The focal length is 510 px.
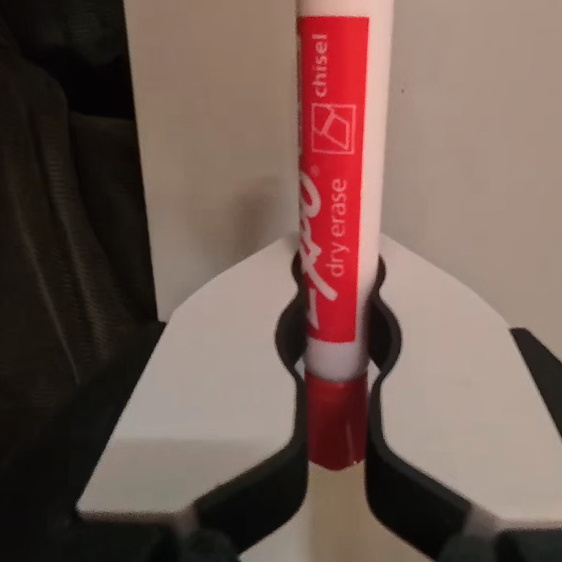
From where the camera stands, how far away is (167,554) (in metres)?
0.065

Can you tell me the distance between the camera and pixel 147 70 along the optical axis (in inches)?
6.60

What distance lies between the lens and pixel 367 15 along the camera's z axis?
0.086 meters

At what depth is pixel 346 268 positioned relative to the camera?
10.5 centimetres

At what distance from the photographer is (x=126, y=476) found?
72 mm

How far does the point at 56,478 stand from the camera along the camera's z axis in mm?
73

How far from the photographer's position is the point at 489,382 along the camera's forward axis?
81 mm
